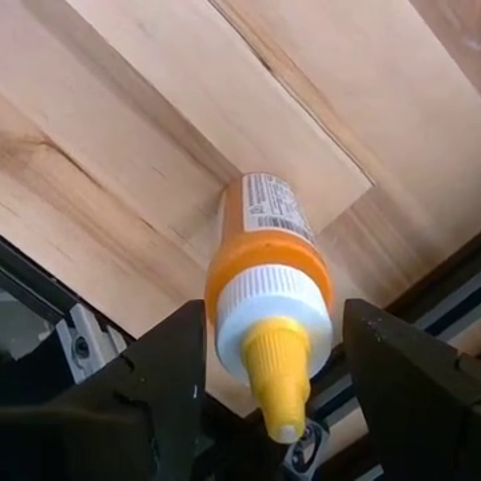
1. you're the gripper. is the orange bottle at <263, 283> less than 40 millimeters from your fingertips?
Yes
